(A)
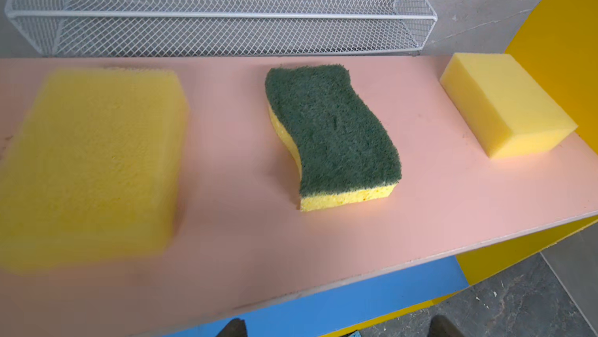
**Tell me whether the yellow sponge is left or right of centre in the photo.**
Right.

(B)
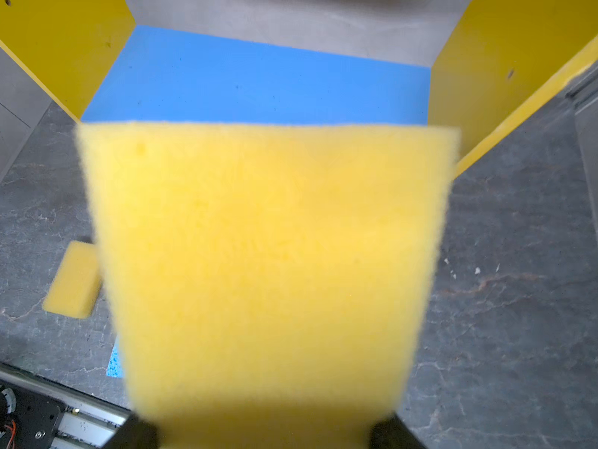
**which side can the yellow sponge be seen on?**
Left.

